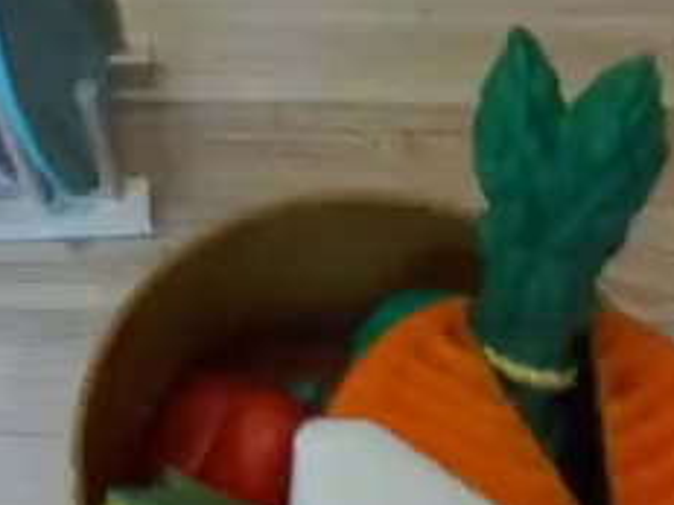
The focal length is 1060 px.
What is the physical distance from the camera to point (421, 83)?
420 millimetres

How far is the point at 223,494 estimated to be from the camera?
268mm

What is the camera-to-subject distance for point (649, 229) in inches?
15.40

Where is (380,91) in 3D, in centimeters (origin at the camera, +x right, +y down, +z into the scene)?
(1.7, -6.2, 41.8)

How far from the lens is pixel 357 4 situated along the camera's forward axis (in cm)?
44.1

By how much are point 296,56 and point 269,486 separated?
20.9 cm

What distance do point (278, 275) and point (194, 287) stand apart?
2.7 centimetres

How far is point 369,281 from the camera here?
29.4 centimetres

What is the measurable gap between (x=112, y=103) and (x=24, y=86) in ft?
0.362

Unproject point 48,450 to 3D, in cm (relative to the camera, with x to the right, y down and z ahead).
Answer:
(-9.3, 6.4, 33.4)

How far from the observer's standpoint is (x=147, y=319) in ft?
0.858

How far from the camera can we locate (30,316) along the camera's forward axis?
35.9cm

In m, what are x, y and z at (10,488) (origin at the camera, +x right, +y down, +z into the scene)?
(-0.103, 0.075, 0.327)

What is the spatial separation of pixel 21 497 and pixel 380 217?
0.149 m

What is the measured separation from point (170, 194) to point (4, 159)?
2.71 inches

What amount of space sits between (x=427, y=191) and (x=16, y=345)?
0.515 feet

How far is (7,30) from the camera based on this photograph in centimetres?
29.4

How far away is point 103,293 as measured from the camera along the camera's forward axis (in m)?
0.365
